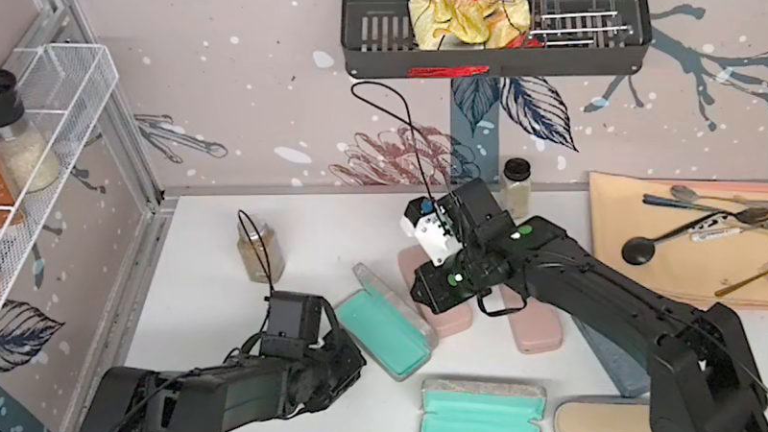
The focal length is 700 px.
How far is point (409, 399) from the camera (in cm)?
96.4
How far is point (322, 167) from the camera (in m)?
1.254
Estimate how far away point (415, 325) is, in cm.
96.4
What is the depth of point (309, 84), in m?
1.127
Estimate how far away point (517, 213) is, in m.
1.181
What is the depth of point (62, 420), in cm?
100.8
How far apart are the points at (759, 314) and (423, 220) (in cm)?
55.1
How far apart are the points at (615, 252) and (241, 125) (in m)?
0.658
